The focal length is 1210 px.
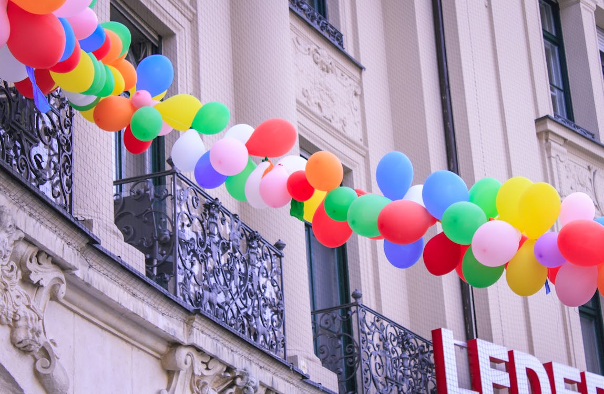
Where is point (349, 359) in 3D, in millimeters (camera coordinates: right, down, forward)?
(455, 1559, 11633)

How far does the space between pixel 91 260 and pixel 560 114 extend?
35.9ft

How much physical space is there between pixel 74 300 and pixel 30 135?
99cm

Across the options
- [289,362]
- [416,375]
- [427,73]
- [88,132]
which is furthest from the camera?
[427,73]

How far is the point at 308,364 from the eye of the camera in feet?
34.0

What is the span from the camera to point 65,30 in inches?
225

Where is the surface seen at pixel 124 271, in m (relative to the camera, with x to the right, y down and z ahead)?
(-1.08, 0.46, 7.36)

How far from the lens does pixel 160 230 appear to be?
8414 millimetres

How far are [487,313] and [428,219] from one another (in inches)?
273

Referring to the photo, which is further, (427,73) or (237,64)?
(427,73)

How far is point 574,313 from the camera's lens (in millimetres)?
14609

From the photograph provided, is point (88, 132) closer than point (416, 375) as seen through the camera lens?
Yes

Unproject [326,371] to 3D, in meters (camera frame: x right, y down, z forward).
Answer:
(0.21, 1.54, 10.68)

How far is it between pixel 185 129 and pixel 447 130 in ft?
24.0

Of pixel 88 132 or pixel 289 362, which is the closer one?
pixel 88 132

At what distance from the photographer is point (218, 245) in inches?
351

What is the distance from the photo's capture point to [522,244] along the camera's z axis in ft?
20.7

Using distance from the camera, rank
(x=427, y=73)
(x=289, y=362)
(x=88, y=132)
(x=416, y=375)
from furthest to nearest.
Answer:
(x=427, y=73) → (x=416, y=375) → (x=289, y=362) → (x=88, y=132)

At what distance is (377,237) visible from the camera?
22.2 feet

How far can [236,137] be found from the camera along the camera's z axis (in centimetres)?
714

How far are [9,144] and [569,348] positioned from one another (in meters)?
9.17

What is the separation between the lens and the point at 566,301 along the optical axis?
243 inches

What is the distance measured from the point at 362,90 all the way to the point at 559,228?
9.52 feet
